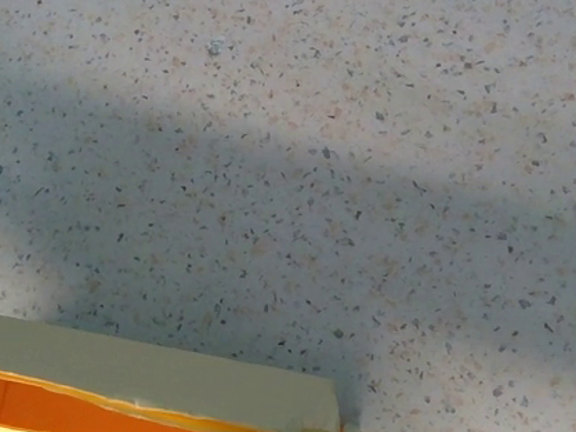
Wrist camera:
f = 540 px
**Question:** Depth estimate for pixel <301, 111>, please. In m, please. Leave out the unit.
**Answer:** 0.235

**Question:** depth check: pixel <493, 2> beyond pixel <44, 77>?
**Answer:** no

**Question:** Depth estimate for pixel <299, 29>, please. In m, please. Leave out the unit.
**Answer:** 0.243

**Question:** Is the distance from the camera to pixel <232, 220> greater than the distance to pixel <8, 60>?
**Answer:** no

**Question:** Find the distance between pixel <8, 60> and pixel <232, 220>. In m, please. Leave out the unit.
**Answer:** 0.144

